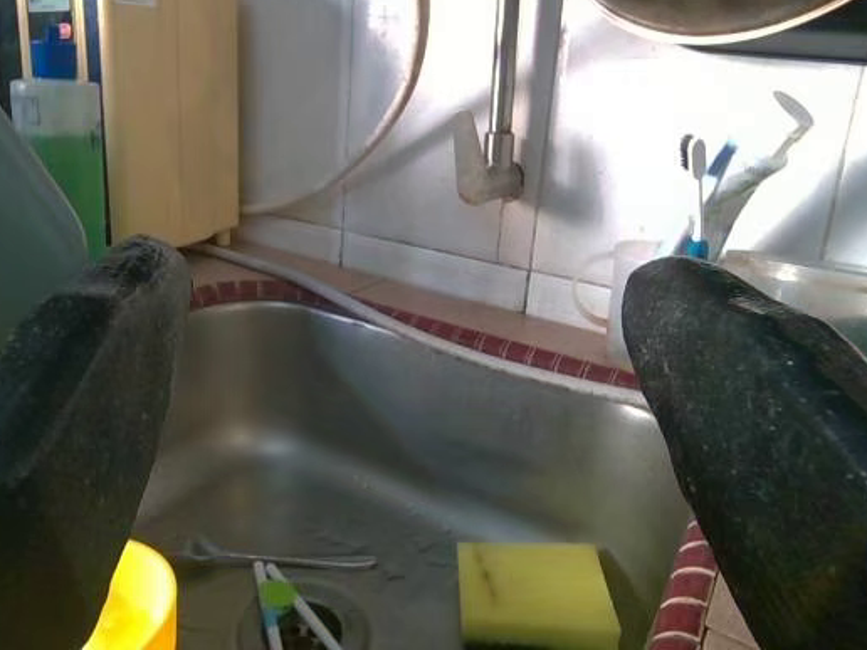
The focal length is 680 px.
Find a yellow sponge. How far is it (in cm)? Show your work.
Location: (528, 595)
Edge pixels: (461, 596), (609, 596)
Size in pixels = 609 - 461 = 148 px
Physical size ≈ 9.4 cm
Depth = focal length * physical size / size in pixels = 680 * 9.4 / 148 = 43.2 cm
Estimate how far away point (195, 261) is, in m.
0.657
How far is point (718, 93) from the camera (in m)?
0.467
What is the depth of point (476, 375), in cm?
49.9
